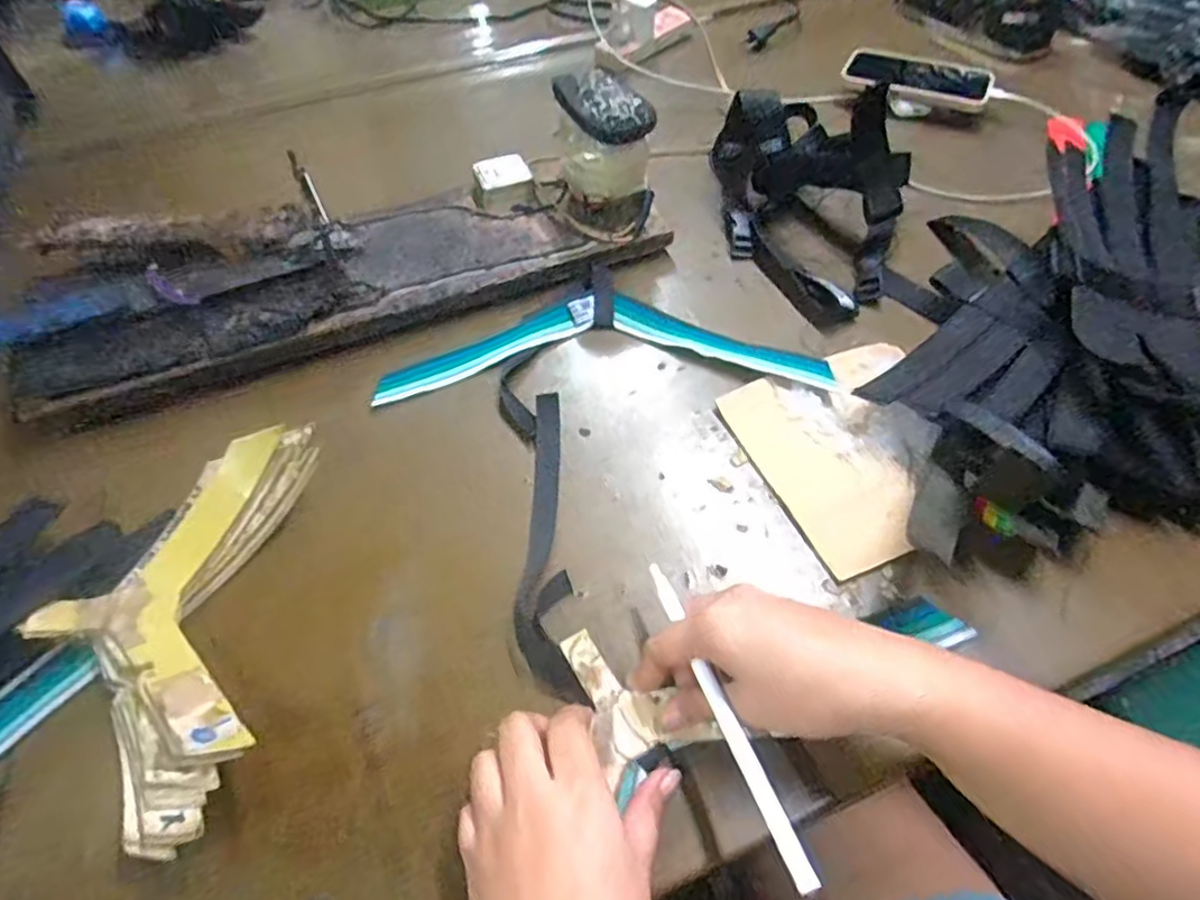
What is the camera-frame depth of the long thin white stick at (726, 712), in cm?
31.7
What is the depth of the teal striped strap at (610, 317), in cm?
52.5
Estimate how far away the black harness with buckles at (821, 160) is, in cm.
55.1
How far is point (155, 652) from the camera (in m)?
0.354
